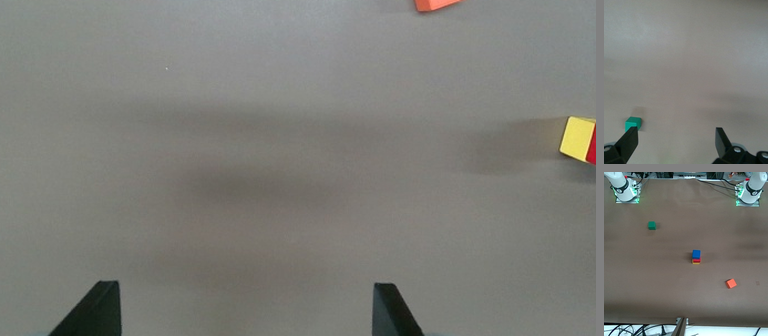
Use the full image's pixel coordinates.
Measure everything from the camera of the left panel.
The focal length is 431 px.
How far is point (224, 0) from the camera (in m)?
0.51
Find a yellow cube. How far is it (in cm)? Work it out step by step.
Position in the image: (578, 137)
Endpoints: (574, 157), (589, 118)
Span in pixels = sqrt((589 - 574)^2 + (157 - 118)^2) = 42 px
Actual span ≈ 5.3 cm
Depth = focal length * actual span / span in pixels = 431 * 5.3 / 42 = 54.4 cm
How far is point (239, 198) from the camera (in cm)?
57.0
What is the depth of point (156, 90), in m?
0.54
